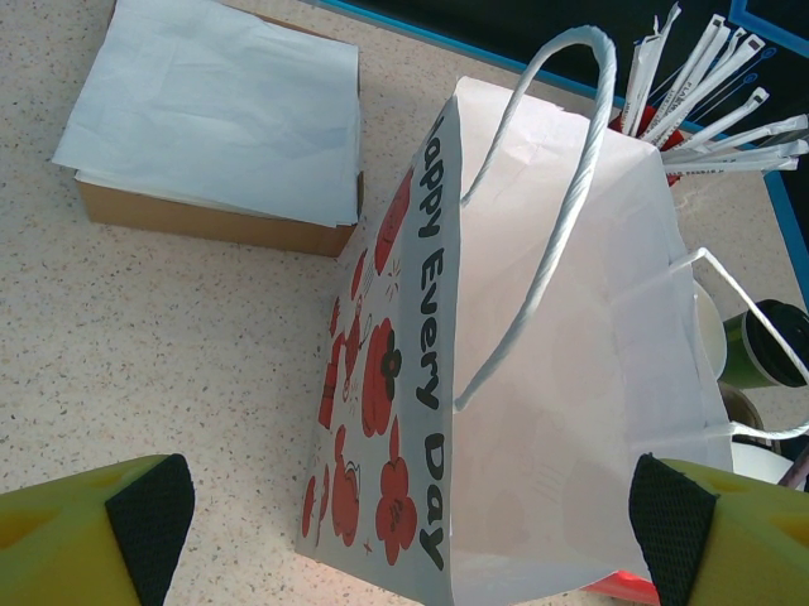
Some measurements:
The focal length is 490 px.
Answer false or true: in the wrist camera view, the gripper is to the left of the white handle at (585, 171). True.
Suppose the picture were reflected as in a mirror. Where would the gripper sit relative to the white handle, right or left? Right.
